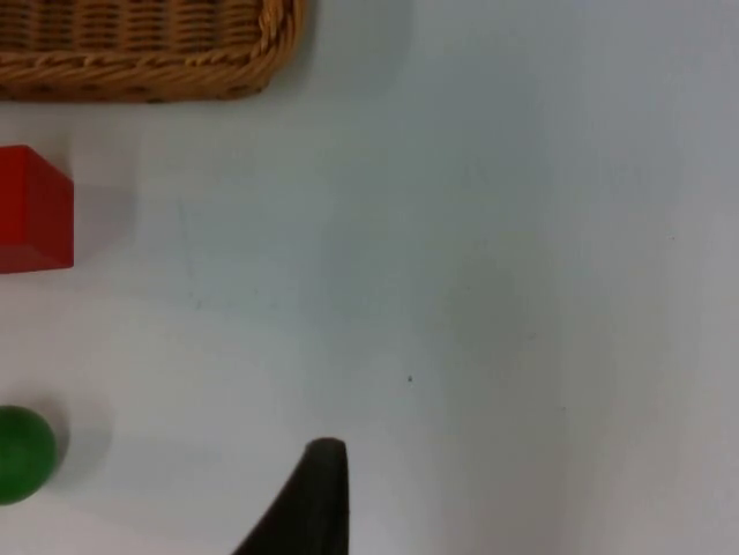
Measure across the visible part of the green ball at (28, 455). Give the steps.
Real span ≈ 3.9 cm
Opposite edges: (28, 409), (28, 496)
Span in pixels = 496 - 409 = 87 px
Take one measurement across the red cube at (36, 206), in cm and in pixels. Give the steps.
Real span ≈ 5.9 cm
Opposite edges: (36, 152), (36, 269)
Span in pixels = 269 - 152 = 117 px
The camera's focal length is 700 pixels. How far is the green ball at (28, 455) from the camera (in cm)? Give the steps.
Distance = focal length * real span / span in pixels = 700 * 3.9 / 87 = 31.4 cm
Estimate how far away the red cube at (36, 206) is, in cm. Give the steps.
Distance = focal length * real span / span in pixels = 700 * 5.9 / 117 = 35.3 cm
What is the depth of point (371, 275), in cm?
36.6
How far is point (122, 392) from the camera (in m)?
0.35
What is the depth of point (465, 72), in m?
0.39
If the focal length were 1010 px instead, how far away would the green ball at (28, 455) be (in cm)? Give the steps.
Distance = focal length * real span / span in pixels = 1010 * 3.9 / 87 = 45.3 cm
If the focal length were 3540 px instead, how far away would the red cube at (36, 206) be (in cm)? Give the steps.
Distance = focal length * real span / span in pixels = 3540 * 5.9 / 117 = 178.5 cm
